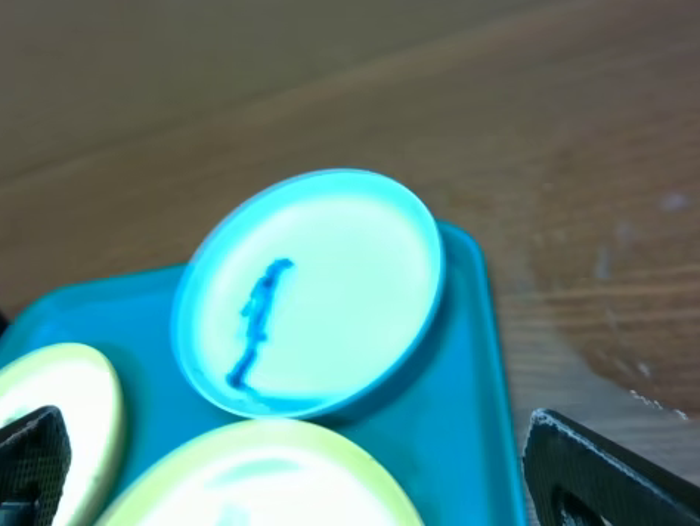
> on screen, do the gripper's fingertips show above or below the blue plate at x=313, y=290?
Below.
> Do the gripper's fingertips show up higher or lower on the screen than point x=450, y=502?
Higher.
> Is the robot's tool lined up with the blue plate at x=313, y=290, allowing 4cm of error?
Nope.
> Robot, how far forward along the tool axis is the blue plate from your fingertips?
About 21.7cm.
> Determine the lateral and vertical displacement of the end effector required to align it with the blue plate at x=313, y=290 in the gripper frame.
1.2cm right; 8.5cm down.
